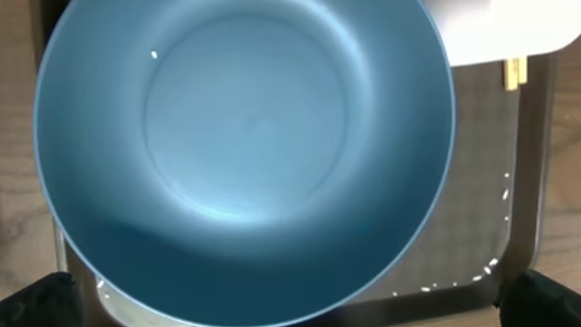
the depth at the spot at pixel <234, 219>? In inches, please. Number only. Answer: 10.9
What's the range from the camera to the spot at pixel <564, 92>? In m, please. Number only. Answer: 0.322
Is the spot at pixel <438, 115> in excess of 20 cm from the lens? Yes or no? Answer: Yes.
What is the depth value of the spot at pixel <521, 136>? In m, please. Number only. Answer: 0.314
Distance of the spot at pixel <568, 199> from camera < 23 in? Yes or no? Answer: Yes.
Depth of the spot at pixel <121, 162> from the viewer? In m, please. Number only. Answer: 0.248
